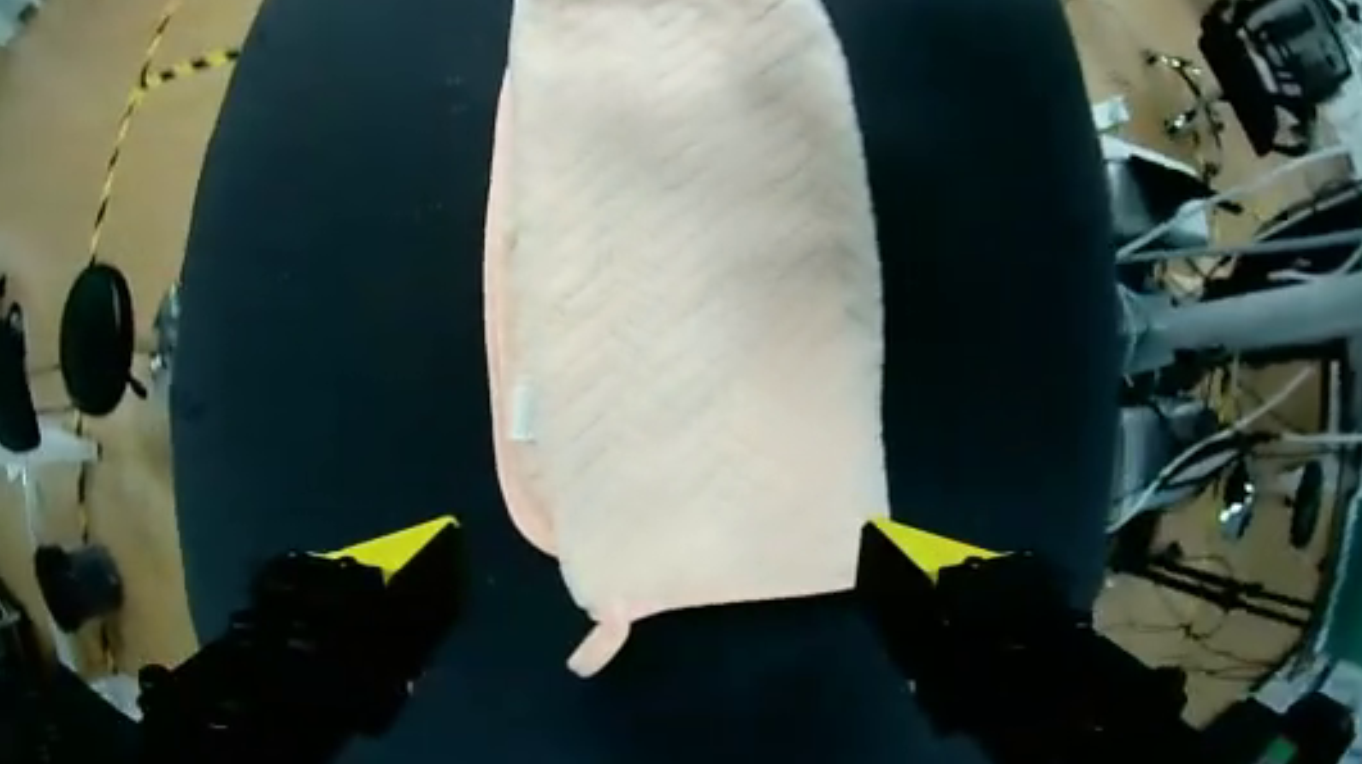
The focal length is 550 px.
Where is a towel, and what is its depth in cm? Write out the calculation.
Pixel: (683, 278)
Edge pixels: (486, 324), (880, 292)
Size in the image = √((880 − 486)² + (324 − 292)²) = 395 px
True size ≈ 19.9 cm
Distance = focal length × true size ÷ size in the image = 550 × 19.9 ÷ 395 = 27.7 cm
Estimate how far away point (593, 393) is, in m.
0.25
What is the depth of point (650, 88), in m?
0.26
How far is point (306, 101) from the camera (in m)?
0.28
